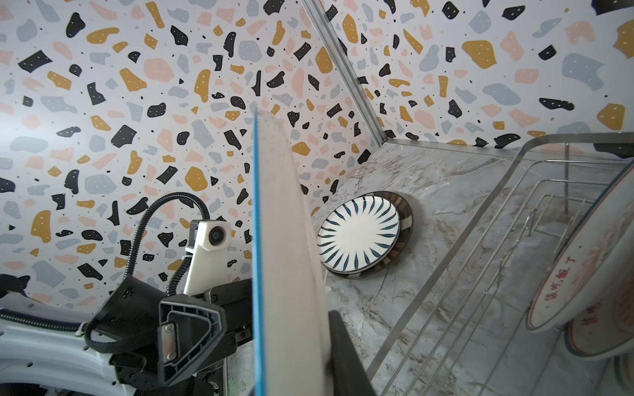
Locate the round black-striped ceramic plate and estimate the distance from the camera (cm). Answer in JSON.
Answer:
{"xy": [358, 237], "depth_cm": 48.7}

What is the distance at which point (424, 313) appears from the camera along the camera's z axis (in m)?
0.339

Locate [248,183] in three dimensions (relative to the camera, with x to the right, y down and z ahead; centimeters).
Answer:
(-19.8, -4.0, 69.0)

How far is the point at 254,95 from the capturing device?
63.5cm

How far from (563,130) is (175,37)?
82.0cm

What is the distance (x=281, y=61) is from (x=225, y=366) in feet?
2.424

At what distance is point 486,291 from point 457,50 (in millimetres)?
397

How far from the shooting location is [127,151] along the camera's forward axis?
562 mm

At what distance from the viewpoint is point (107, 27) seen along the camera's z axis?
49.6 centimetres

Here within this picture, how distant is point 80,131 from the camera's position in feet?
1.710

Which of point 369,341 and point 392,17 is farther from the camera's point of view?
point 392,17

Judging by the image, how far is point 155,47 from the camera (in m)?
0.533

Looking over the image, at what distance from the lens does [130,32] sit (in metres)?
0.511

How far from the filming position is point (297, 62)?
2.129 feet

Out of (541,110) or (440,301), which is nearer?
(440,301)

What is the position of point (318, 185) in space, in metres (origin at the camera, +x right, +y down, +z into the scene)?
(0.023, -0.036, 0.773)

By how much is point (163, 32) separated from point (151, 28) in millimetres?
25
